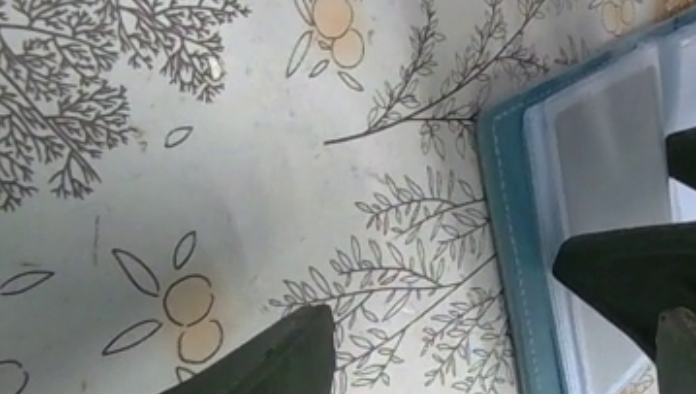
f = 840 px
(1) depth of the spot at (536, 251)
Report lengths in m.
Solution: 0.211 metres.
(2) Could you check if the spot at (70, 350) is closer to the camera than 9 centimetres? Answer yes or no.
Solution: No.
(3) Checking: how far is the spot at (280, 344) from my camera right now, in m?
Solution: 0.123 metres.
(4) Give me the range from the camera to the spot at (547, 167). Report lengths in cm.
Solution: 20.8 centimetres.
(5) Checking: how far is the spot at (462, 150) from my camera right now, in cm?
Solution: 19.6 centimetres.
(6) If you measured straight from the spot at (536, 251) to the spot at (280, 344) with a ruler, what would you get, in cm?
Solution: 10.6 centimetres.
